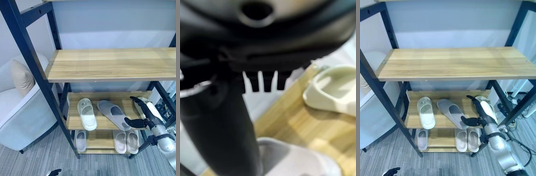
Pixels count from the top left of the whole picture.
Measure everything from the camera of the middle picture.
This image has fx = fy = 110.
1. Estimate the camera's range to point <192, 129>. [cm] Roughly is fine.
7
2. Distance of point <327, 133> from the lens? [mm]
204
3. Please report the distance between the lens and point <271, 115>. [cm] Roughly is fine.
36
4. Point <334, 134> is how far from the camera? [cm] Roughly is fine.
19
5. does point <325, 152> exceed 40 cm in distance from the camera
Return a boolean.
False
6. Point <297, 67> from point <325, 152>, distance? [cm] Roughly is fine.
18
